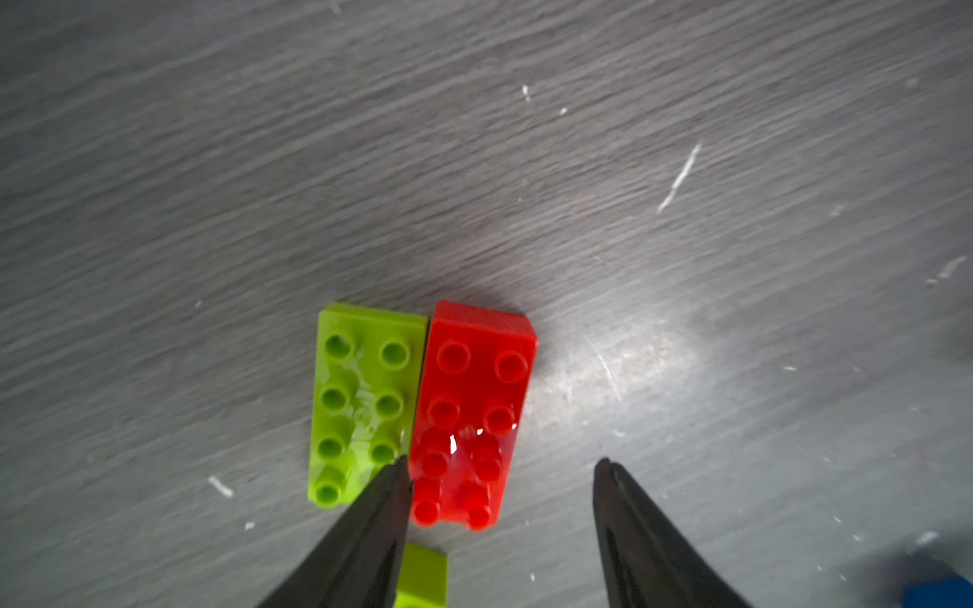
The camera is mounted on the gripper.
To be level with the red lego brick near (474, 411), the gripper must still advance 0.01 meters.
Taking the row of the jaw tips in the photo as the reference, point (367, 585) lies below it.
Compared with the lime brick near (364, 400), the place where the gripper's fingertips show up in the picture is lower.
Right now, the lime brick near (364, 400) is 0.05 meters from the gripper tips.
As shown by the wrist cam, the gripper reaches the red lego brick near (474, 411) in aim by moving up.
